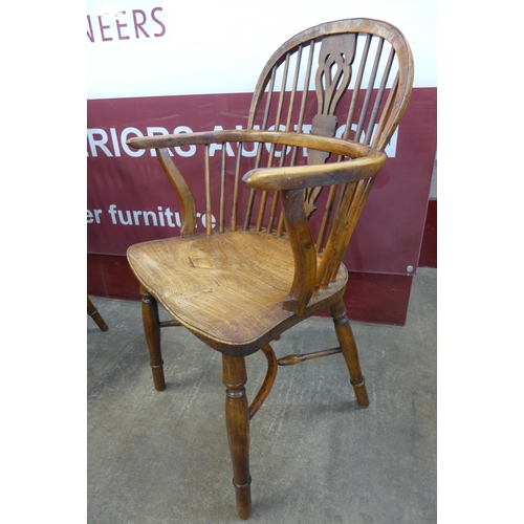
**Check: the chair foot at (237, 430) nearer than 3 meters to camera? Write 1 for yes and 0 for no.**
1

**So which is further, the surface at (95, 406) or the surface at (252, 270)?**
surface at (95, 406)

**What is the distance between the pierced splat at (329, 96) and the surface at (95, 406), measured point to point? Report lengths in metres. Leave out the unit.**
1.16

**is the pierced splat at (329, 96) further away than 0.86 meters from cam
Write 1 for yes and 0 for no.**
1

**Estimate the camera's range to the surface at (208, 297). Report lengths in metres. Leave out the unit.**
1.23

